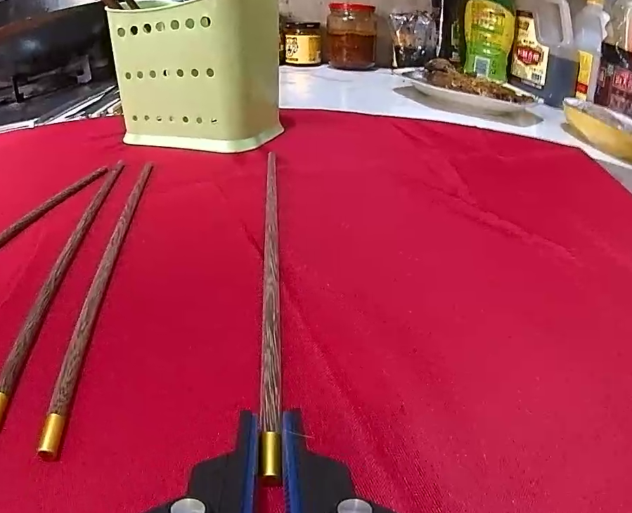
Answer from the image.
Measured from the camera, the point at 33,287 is 7.4 in away.
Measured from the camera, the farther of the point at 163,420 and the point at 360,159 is the point at 360,159.
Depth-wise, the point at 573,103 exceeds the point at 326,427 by 15.7 in.
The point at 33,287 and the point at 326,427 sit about 6.4 in from each other.
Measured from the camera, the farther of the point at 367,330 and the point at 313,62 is the point at 313,62.
